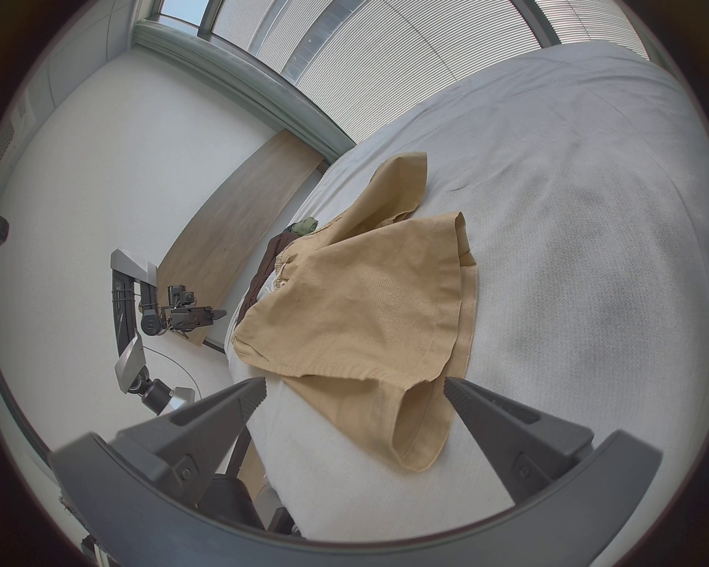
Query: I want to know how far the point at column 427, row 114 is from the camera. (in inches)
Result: 18.9 in
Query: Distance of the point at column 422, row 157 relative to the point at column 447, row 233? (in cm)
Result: 15.8 cm
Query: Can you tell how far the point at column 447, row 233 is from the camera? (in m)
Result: 0.142 m
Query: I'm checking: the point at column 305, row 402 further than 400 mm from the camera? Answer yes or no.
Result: No
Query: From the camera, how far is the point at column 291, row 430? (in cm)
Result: 20.6 cm
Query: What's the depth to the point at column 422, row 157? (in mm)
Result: 225 mm
